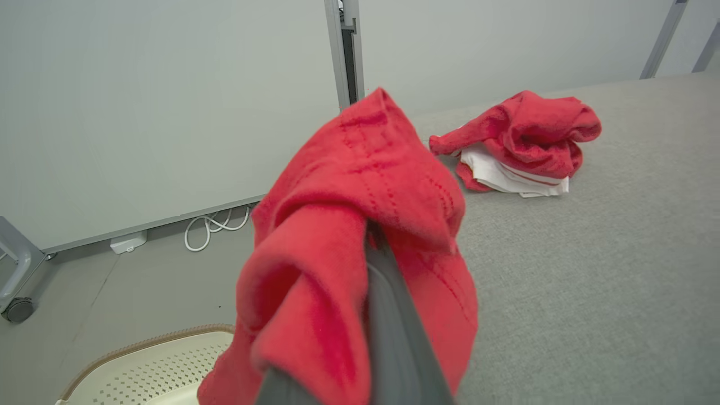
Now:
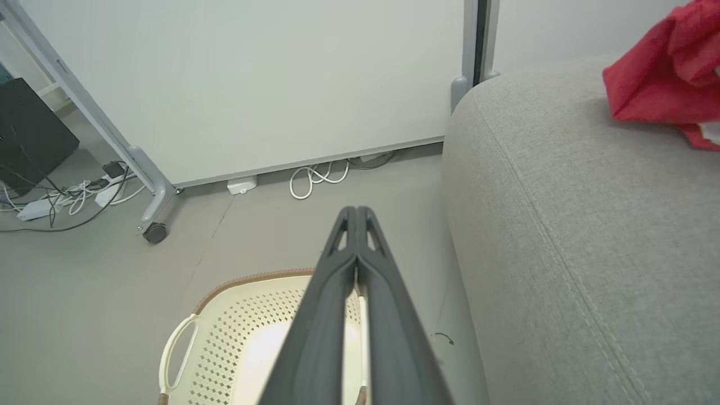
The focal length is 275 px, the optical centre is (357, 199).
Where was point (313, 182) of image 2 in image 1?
[210, 231]
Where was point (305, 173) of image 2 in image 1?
[202, 223]
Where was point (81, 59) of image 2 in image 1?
out of view
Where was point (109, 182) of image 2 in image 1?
out of view
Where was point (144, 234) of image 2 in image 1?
[3, 313]
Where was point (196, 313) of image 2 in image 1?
[63, 398]
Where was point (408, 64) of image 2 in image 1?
[292, 118]
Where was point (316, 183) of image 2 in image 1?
[214, 232]
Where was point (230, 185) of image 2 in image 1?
[114, 244]
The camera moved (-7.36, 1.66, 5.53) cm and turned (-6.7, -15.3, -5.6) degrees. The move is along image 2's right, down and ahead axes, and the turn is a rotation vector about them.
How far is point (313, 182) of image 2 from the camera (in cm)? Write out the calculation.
In image 1: (210, 231)
Lens distortion: small
With the camera's turn undone = (210, 231) rotated by (6.7, 15.3, 5.6) degrees = (294, 187)
Disparity in x = 294 - 313 = -19 px
Pixels from centre = 294 - 357 = -63 px
Depth = (focal length * move right - pixels from centre * move ahead) / disparity = (275 * (-7.36) - (-63) * 5.53) / (-19) = (-2024 - (-348.39)) / (-19) = -1675.61 / (-19) = 88.2 cm
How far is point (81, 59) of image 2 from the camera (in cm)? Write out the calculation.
In image 1: out of view, so can't triangulate
Depth by eye ≈ 63.2 cm
